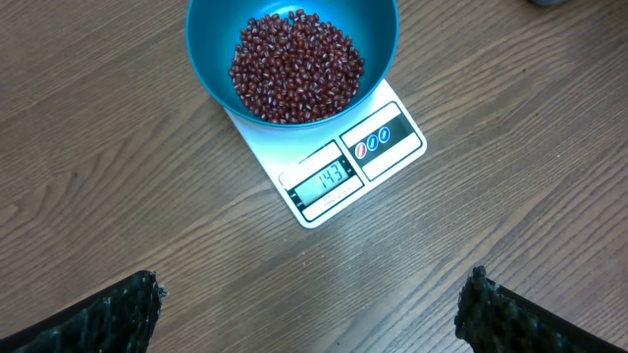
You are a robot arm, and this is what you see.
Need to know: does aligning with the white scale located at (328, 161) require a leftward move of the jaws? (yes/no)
No
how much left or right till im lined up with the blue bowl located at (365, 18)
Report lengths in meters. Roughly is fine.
Right: 0.05 m
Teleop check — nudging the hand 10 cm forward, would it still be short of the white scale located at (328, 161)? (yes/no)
Yes
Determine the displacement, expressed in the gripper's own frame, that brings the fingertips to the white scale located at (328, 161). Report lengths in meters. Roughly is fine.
Right: 0.01 m, down: 0.05 m and forward: 0.22 m
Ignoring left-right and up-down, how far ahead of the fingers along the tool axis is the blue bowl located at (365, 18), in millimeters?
~256 mm
